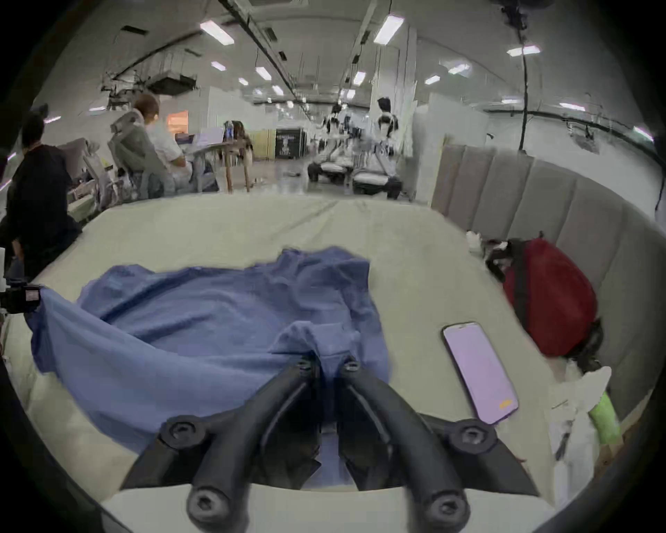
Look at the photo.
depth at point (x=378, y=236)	20.1 inches
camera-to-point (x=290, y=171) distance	161.4 inches
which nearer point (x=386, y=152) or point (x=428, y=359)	point (x=428, y=359)
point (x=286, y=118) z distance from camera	206.5 inches
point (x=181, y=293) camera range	10.2 inches
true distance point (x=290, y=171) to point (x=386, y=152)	96.5 inches
